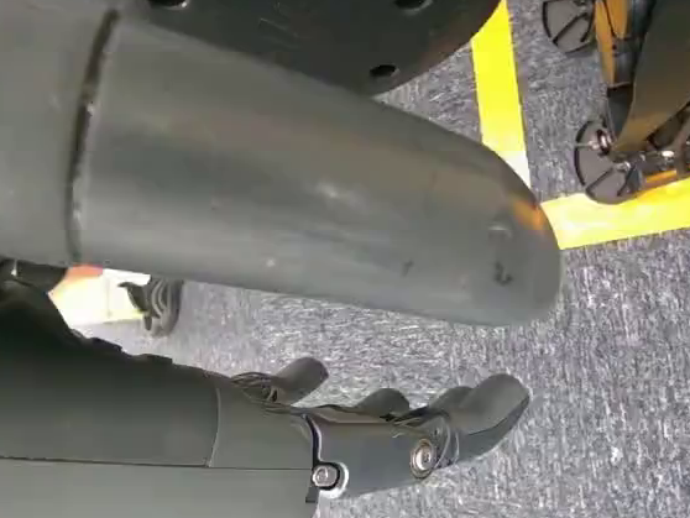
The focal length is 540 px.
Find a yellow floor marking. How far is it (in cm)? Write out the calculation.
Location: (490, 43)
Edge pixels: (477, 97), (517, 92)
Size in pixels = √((517 − 477)² + (97 − 92)²) = 40 px
True size ≈ 5.4 cm
Depth = focal length × true size / size in pixels = 540 × 5.4 / 40 = 72.9 cm
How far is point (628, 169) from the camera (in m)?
0.56
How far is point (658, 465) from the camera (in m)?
0.56
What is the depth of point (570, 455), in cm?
63.0
